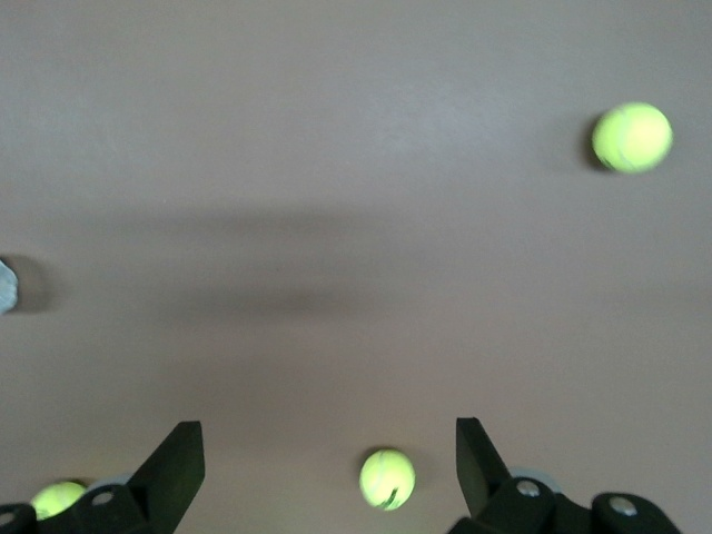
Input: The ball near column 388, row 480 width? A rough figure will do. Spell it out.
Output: sixty-eight millimetres
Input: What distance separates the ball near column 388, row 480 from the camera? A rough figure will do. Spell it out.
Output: five hundred twenty-two millimetres
